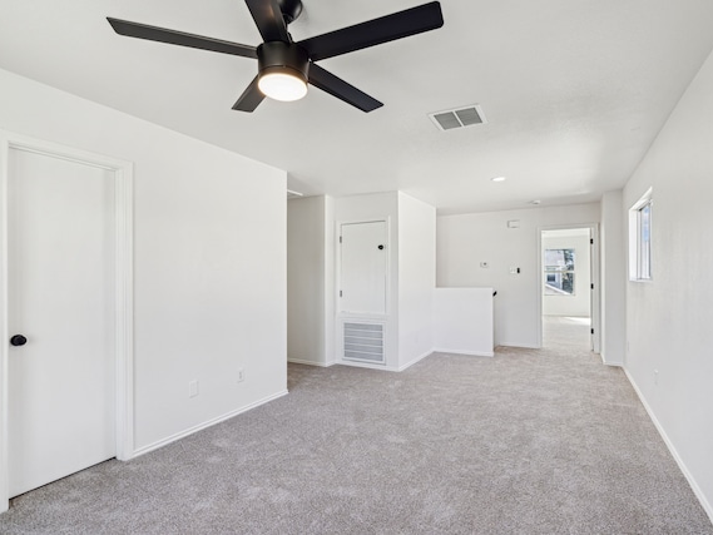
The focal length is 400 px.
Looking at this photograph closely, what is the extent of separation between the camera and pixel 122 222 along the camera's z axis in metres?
2.73

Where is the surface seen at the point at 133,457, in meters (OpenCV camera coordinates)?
(-1.53, 1.30, 2.73)

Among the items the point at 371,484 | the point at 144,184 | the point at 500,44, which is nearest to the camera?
the point at 500,44

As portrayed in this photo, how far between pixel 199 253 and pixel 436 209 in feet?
14.8

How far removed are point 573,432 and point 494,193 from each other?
3.22m

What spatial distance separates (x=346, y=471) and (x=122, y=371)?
5.42ft

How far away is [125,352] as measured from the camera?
8.94 ft

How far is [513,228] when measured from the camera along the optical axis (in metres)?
6.85

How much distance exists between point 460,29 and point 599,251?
549 cm

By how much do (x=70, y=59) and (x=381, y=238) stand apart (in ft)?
12.5

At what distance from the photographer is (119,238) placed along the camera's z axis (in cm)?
273

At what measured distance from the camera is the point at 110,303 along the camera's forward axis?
272cm

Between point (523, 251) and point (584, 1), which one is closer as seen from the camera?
point (584, 1)

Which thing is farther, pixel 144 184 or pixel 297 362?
pixel 297 362

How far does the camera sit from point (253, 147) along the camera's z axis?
135 inches

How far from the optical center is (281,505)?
2.20 m

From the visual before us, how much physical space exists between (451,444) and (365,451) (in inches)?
26.0

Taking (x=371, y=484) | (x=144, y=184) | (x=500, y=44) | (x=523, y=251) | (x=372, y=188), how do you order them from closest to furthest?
(x=500, y=44), (x=371, y=484), (x=144, y=184), (x=372, y=188), (x=523, y=251)

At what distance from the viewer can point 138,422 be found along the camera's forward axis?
2.80 meters

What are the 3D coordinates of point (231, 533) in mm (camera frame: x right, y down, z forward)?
(-617, 1307, 1971)

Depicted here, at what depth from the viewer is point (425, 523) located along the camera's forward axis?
2059mm

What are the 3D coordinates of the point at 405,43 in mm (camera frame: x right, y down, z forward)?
(230, -1059, 1906)
